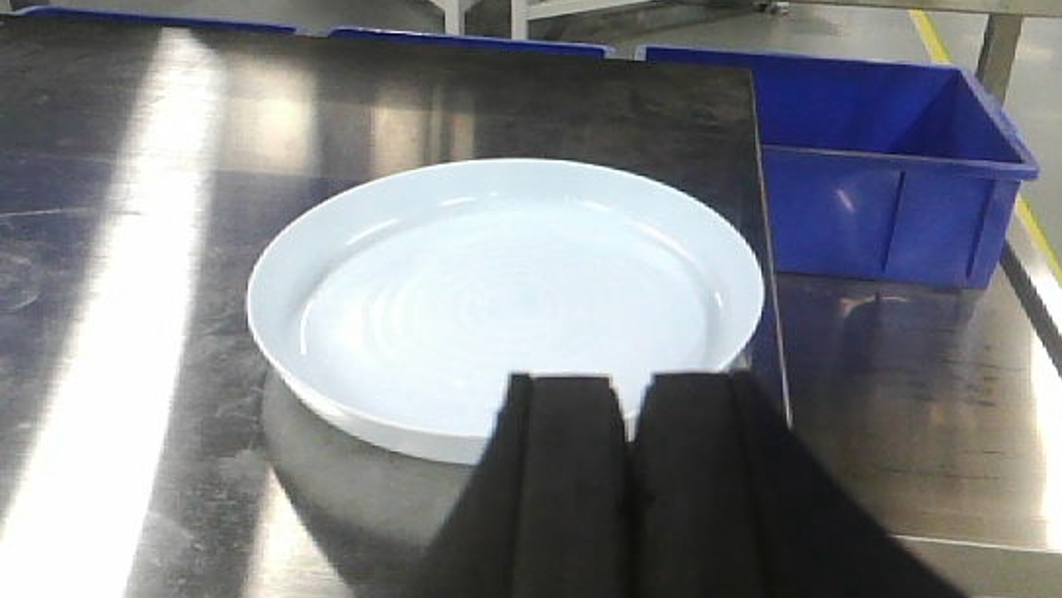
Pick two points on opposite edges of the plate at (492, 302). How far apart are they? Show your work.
Physical span ≈ 17.4 cm
Edges: (271, 360), (741, 238)
Span in pixels = sqrt((741 - 271)^2 + (360 - 238)^2) = 486 px
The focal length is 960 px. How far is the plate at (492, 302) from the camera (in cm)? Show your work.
Distance from the camera = focal length * physical span / span in pixels = 960 * 17.4 / 486 = 34.4 cm
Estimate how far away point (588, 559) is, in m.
0.083
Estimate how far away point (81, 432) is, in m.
0.295
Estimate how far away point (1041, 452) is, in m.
0.883
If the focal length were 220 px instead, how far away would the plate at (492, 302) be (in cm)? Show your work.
Distance from the camera = focal length * physical span / span in pixels = 220 * 17.4 / 486 = 7.9 cm
